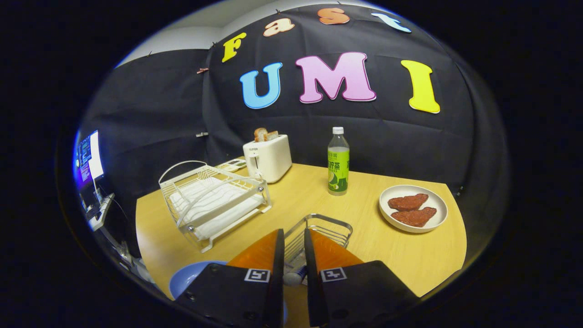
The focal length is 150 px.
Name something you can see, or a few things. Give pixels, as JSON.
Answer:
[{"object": "wire basket", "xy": [325, 230]}, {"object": "spoon", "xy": [294, 275]}]

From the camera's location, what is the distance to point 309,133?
2.185ft

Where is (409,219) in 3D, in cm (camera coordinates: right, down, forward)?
(24.4, 12.2, 23.4)

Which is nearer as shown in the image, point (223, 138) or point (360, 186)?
point (360, 186)

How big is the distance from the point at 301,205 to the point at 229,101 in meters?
0.888

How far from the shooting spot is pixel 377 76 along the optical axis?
16.41 inches

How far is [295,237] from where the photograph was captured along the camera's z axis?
26.8 centimetres

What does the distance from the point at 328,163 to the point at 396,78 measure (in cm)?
51.4

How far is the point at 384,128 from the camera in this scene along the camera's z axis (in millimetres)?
502

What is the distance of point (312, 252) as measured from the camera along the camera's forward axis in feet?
0.313

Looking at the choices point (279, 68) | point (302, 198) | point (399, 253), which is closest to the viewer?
point (399, 253)

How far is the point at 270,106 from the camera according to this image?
2.300ft

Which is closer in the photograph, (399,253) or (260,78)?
(399,253)

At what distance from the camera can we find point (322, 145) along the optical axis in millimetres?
661

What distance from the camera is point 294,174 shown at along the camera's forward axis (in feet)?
1.929

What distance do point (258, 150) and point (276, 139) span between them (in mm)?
86

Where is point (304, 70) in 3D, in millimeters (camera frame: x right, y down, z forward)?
(37, -525, 536)

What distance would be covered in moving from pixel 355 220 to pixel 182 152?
1120 mm
